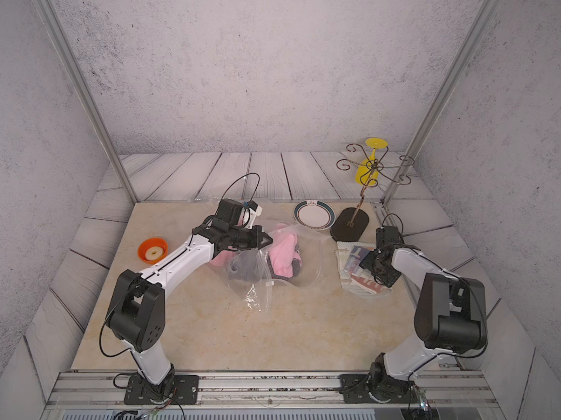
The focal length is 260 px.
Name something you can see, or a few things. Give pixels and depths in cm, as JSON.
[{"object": "aluminium mounting rail", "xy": [471, 389], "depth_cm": 75.6}, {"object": "metal cup stand dark base", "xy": [355, 221], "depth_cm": 111.1}, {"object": "yellow plastic goblet", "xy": [367, 172], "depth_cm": 89.1}]
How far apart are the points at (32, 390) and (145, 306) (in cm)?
56.7
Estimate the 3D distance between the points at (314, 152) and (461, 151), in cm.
47.8
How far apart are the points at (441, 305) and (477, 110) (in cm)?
65.4
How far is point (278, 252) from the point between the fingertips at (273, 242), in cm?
7.4
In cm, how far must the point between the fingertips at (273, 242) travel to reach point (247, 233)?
12.0
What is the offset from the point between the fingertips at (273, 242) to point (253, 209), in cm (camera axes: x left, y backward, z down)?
6.5, 4.1, -10.1
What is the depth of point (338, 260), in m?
1.01
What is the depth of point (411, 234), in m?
1.11
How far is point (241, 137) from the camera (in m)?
1.03
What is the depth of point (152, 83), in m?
0.88
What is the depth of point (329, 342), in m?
0.83
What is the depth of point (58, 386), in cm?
76.3
